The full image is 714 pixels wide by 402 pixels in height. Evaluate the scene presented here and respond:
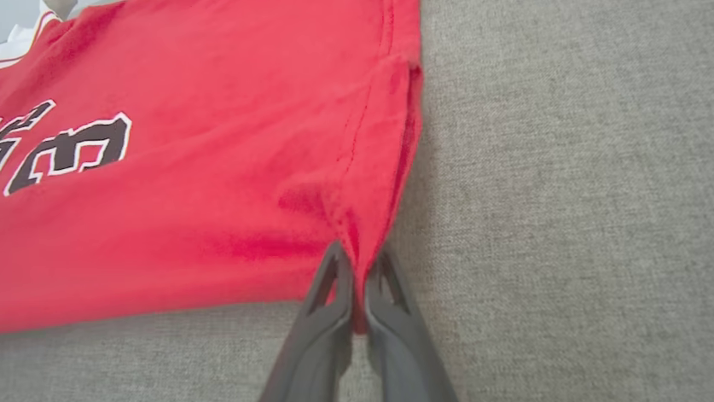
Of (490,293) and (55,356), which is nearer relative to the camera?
(490,293)

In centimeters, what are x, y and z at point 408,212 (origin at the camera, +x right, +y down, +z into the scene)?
(1.7, 0.4, 14.1)

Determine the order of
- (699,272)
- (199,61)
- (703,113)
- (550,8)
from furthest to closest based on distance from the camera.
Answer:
(199,61) > (550,8) > (703,113) > (699,272)

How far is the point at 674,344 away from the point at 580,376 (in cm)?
2.4

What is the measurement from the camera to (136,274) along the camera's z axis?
0.534ft

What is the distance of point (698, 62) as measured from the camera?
0.455 feet

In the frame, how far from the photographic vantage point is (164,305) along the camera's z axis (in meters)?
0.153

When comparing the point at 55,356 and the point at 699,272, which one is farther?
the point at 55,356

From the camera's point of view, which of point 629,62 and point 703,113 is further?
point 629,62

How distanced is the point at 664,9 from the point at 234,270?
0.188 m

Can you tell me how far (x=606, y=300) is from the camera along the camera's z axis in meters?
0.107

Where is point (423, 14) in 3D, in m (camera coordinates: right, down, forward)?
(0.031, -0.086, 0.201)

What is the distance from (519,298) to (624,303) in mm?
27

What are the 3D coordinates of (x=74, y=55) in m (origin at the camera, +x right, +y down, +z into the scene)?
(-0.189, -0.097, 0.292)

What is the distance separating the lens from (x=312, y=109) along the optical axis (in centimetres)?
17.5

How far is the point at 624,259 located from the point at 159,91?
0.739 ft

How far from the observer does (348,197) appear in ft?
0.417

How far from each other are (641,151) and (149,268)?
6.99 inches

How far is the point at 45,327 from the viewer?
6.75 inches

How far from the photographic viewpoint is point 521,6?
18.3 cm

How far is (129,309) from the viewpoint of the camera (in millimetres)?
158

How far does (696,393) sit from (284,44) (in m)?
0.211

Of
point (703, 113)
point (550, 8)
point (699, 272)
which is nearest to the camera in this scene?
point (699, 272)
